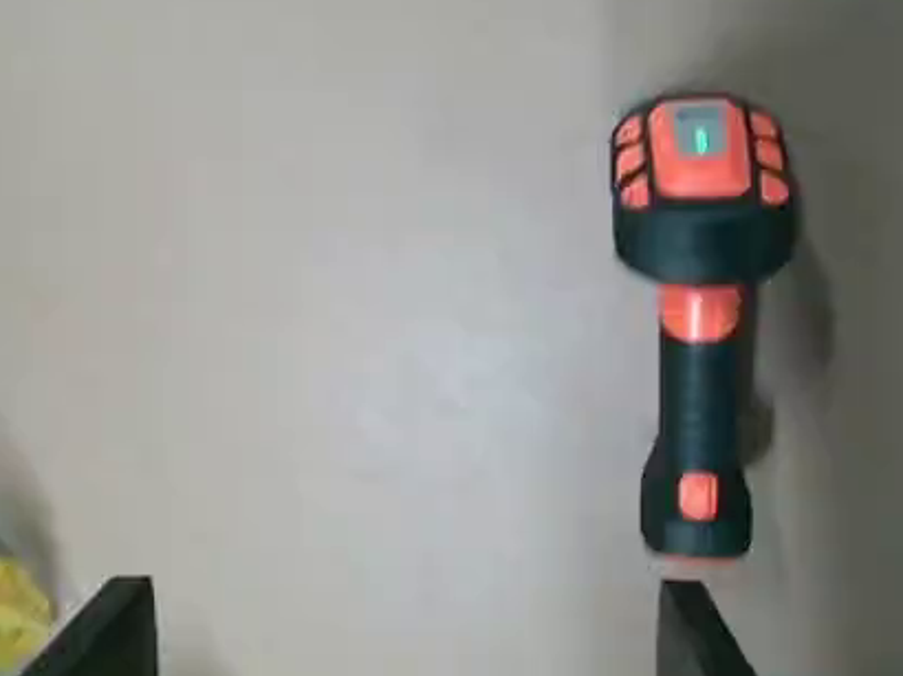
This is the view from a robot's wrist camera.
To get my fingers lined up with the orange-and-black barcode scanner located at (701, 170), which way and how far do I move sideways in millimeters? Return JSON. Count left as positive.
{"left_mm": -97}
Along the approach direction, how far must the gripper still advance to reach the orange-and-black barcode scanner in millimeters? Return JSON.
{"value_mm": 178}
